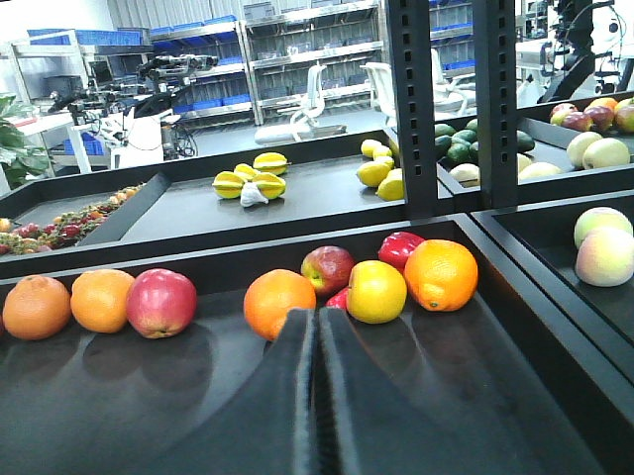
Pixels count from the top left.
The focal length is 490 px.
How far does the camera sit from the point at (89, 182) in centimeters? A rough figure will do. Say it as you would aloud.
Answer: one hundred fifty-five centimetres
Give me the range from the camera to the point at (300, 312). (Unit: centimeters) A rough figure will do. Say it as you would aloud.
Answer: eleven centimetres
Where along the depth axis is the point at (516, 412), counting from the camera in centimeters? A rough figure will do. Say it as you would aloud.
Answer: forty-seven centimetres
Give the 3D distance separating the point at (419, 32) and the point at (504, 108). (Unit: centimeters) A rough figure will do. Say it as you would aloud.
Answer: seventeen centimetres
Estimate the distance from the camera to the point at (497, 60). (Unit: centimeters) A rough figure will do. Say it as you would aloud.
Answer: seventy centimetres
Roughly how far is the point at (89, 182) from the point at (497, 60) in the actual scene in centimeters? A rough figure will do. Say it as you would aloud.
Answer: one hundred twenty-nine centimetres
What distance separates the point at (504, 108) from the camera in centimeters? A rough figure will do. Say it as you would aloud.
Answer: seventy-three centimetres
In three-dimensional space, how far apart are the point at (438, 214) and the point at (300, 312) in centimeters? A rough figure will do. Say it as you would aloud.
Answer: seventy-seven centimetres
